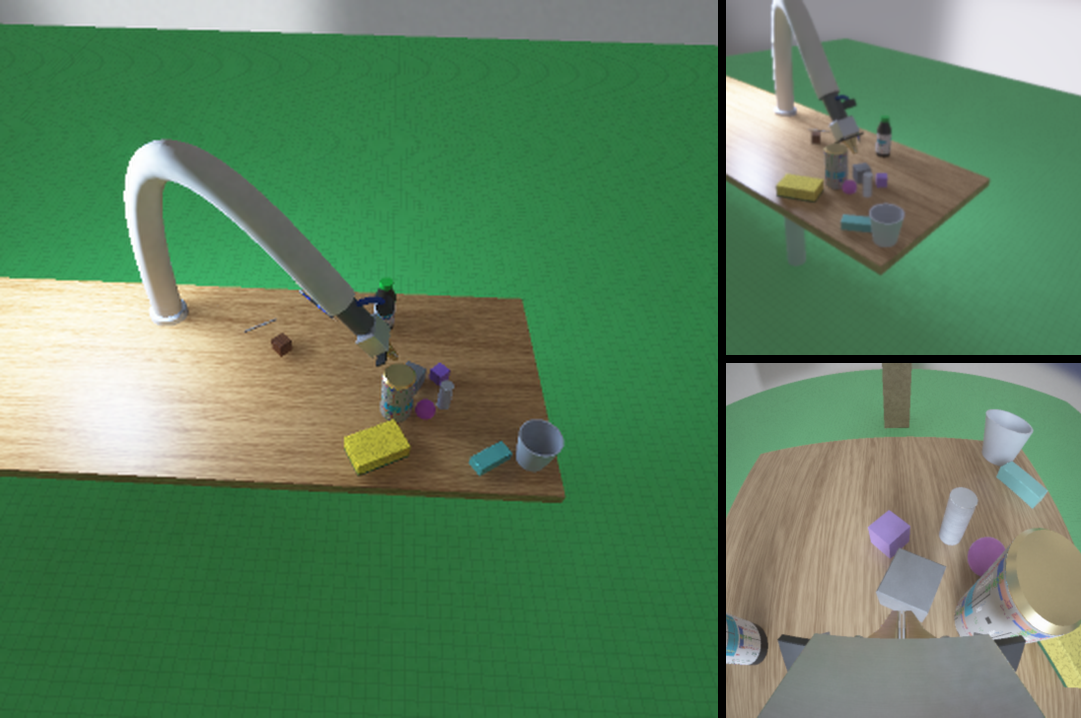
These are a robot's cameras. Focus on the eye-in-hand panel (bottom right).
[request] What is the depth value of the cube at 889,533 in centimeters? A rough figure will do. Tell me briefly.
[reply] 21 centimetres or so.
[request] What distance is the sponge at 1079,651 from the camera at in centimeters? A rough figure will do. Answer in a sentence.
[reply] The depth is 14 centimetres.
[request] What is the direct line distance between the sponge at 1079,651 and the ball at 983,554 in centimeters? A rough figure will do. Tell me briefly.
[reply] Estimated: 15 centimetres.
